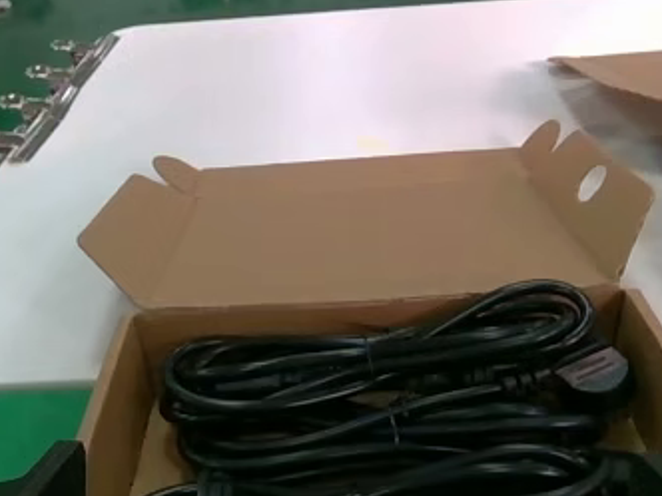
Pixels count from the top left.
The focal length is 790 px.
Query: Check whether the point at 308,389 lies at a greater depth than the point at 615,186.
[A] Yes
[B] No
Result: B
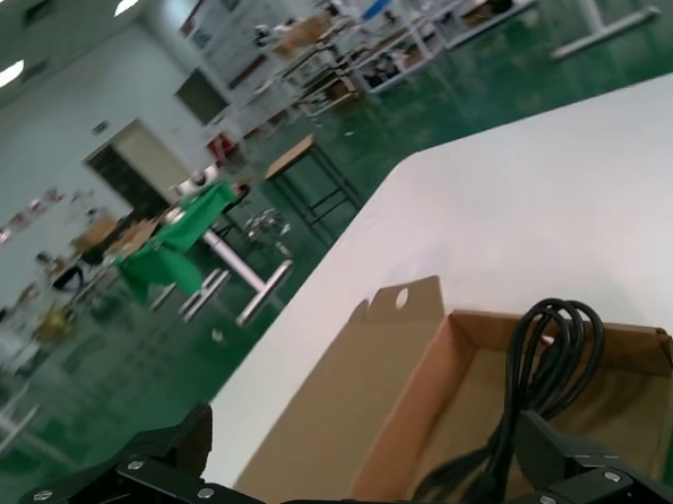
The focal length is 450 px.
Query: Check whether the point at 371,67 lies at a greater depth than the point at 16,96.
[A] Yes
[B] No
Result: B
